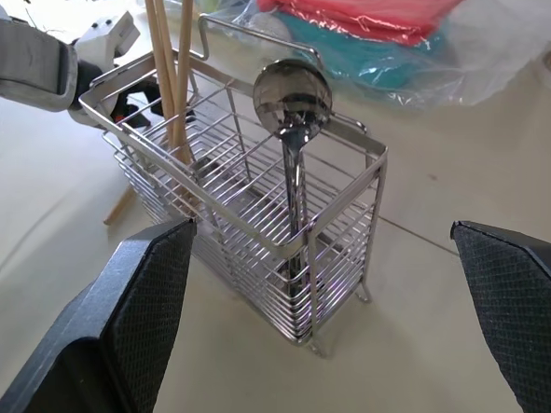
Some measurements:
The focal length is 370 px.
Operator: So how far away from us is point column 484, row 321 in this picture?
Robot: 8.8 cm
Operator: In the actual world, point column 321, row 347 is how far from point column 484, row 321?
Robot: 19.4 cm
Operator: camera to point column 541, row 263 distance pls
Robot: 7.0 cm
Operator: Which is the more distant of point column 130, row 406 and point column 113, row 99?
Robot: point column 113, row 99
